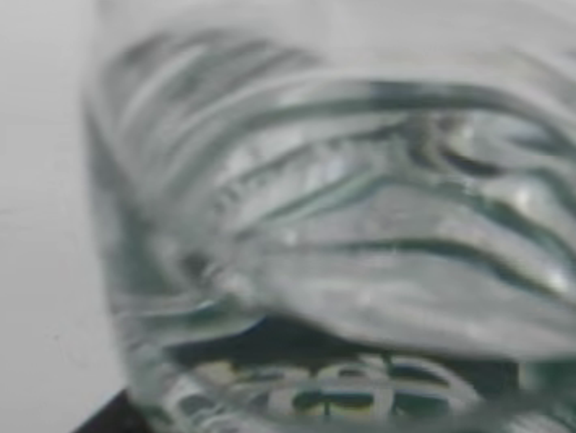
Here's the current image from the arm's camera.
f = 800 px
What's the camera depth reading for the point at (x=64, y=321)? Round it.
Approximately 17 cm.
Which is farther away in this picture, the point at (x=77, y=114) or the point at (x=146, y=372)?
The point at (x=77, y=114).
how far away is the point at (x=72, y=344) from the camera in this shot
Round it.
Approximately 17 cm.
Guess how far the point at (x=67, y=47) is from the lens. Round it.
Approximately 28 cm.
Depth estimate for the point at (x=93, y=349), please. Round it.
Approximately 17 cm.
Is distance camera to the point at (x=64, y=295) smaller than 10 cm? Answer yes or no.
No.
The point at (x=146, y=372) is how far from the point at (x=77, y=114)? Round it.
Approximately 11 cm.
